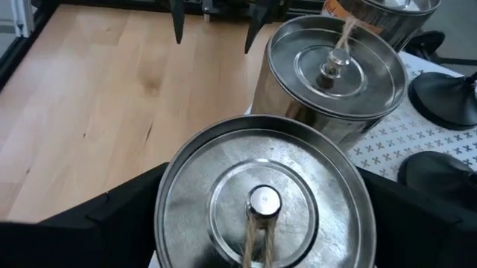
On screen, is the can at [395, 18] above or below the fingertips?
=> In the picture, the can at [395, 18] is above the fingertips.
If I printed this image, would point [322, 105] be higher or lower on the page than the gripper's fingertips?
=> Point [322, 105] is higher in the image.
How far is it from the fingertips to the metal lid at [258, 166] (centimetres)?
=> I'd put it at 2.0 cm.
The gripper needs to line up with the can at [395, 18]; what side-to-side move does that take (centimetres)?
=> Close to 9.7 cm to the right.
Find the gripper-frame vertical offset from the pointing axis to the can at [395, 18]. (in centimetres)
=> A correction of 7.2 cm up.
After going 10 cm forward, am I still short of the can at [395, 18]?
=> No.
